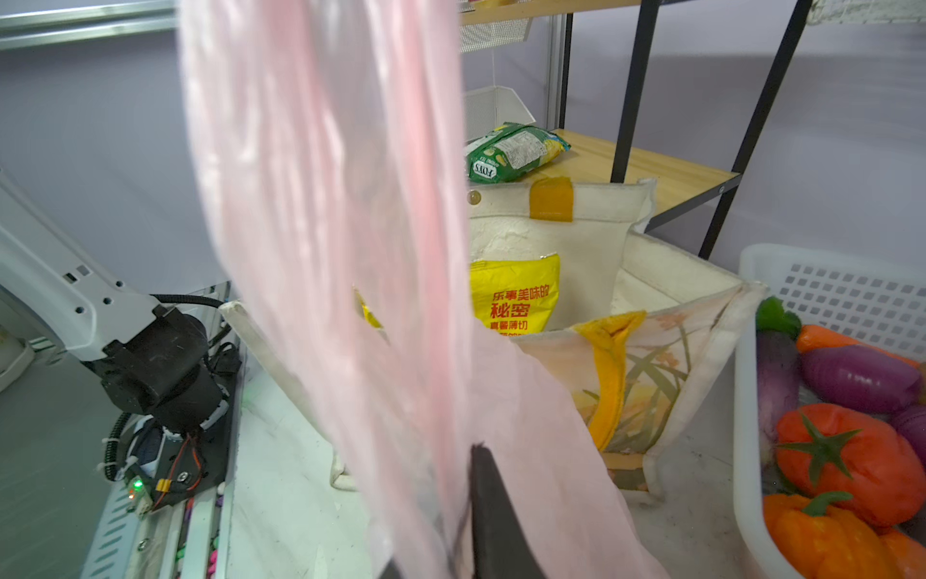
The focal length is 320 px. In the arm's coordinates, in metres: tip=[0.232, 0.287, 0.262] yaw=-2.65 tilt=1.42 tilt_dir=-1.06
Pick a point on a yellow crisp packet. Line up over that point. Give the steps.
Yellow crisp packet: at (516, 296)
Going straight down, the gripper lands: below the picture
Gap right in the picture ≈ 0.044 m
Gap up in the picture ≈ 0.161 m
Picture right, in the arm's axes = (cos(yaw), sin(yaw)) = (cos(-2.65), sin(-2.65)) = (-0.882, -0.472)
Picture up, in the arm's axes = (-sin(yaw), cos(yaw)) = (0.472, -0.882)
Move = gap right × picture right + gap up × picture up = 0.044 × (-0.882, -0.472) + 0.161 × (0.472, -0.882) = (0.037, -0.163) m
Target = tip + move = (0.232, 0.287) + (0.037, -0.163) = (0.269, 0.124) m
Length of the move = √(0.037² + (-0.163)²) = 0.167 m
Lined up before moving (within 0.02 m)? 0.167 ≥ 0.02, so no
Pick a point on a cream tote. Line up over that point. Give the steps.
Cream tote: at (577, 226)
Going straight down, the gripper lands: below the picture
Gap right in the picture ≈ 0.105 m
Gap up in the picture ≈ 0.211 m
Picture right, in the arm's axes = (cos(yaw), sin(yaw)) = (cos(-2.65), sin(-2.65)) = (-0.882, -0.472)
Picture up, in the arm's axes = (-sin(yaw), cos(yaw)) = (0.472, -0.882)
Move = gap right × picture right + gap up × picture up = 0.105 × (-0.882, -0.472) + 0.211 × (0.472, -0.882) = (0.007, -0.236) m
Target = tip + move = (0.232, 0.287) + (0.007, -0.236) = (0.239, 0.051) m
Length of the move = √(0.007² + (-0.236)²) = 0.236 m
Lined up before moving (within 0.02 m)? 0.236 ≥ 0.02, so no
